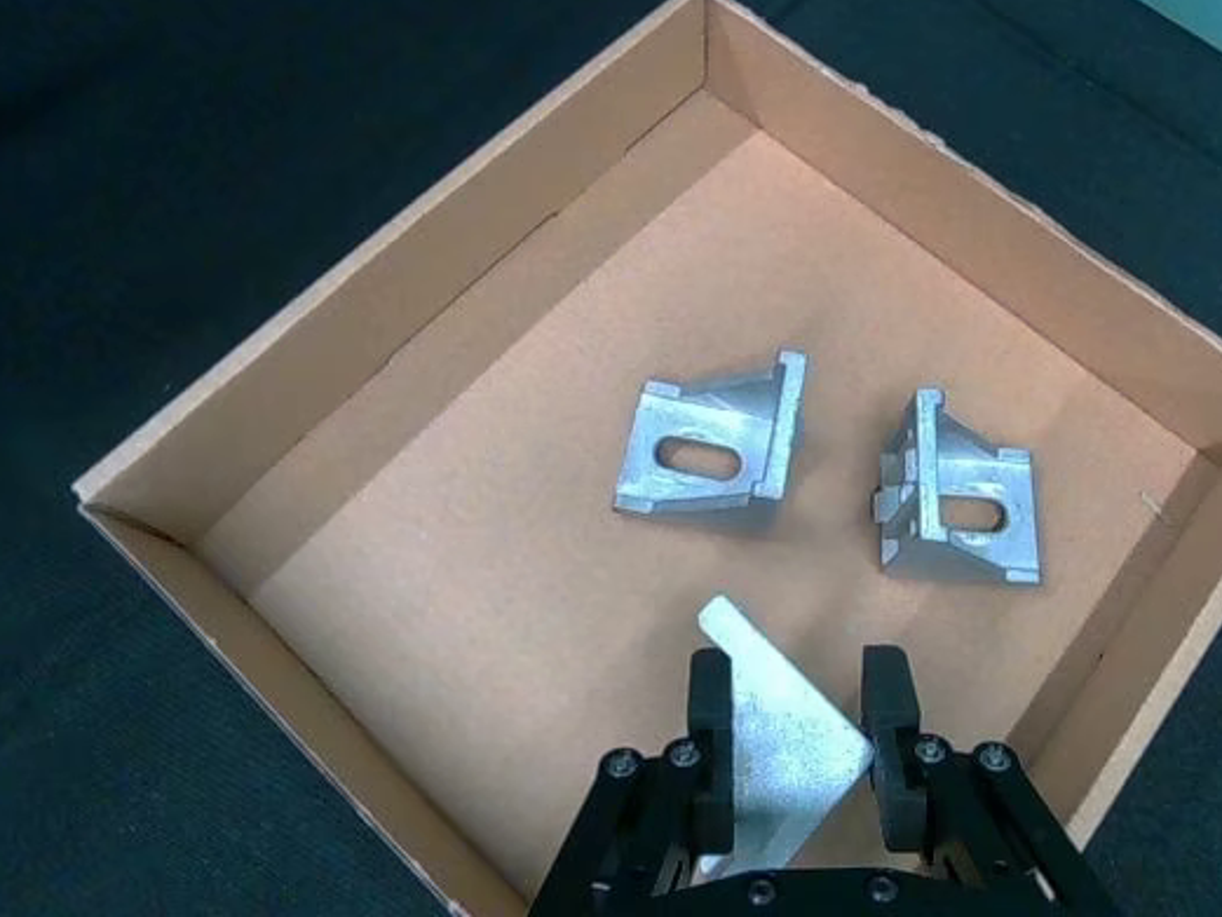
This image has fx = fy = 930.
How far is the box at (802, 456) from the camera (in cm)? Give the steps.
Physical size ≈ 20.4 cm
Edges: (387, 839), (1053, 226)
Size in pixels = √((1053 − 387)² + (839 − 226)²) = 905 px
Depth = focal length × physical size / size in pixels = 930 × 20.4 / 905 = 21.0 cm
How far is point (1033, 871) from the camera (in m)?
0.115
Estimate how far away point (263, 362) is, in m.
0.209
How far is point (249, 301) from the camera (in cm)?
25.6
